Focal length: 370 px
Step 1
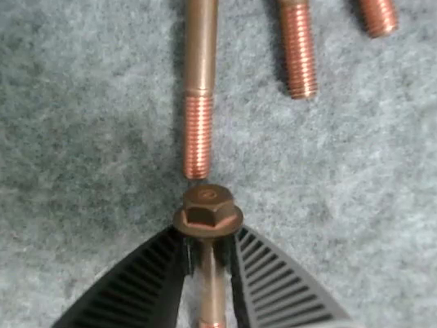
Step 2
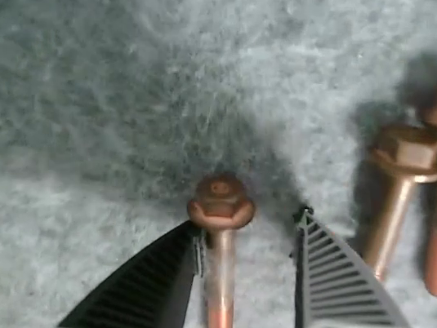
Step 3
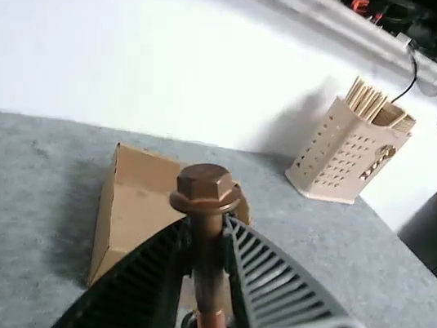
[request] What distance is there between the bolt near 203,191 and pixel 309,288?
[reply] About 3.9 centimeters.
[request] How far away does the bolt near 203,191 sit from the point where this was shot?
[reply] About 10.8 centimeters.
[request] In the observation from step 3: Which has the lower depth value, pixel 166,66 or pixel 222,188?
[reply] Pixel 222,188.
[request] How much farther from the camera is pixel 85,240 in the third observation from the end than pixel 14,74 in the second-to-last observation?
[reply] 3.0 centimeters.
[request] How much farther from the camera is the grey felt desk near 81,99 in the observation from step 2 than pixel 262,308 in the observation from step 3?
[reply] 2.1 centimeters.
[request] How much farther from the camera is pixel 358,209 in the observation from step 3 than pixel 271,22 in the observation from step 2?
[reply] 58.3 centimeters.
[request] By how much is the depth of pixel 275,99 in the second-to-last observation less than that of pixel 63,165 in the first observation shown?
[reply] 2.6 centimeters.
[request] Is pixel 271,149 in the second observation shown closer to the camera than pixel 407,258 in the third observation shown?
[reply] Yes.
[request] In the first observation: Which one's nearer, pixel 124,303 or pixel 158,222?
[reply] Pixel 124,303.
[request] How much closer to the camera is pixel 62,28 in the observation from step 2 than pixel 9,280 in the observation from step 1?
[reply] 3.9 centimeters.
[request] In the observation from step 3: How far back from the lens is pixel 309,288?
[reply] About 9.2 centimeters.
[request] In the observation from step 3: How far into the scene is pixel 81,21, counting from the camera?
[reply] About 41.2 centimeters.
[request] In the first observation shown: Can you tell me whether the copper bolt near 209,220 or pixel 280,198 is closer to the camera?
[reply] The copper bolt near 209,220.
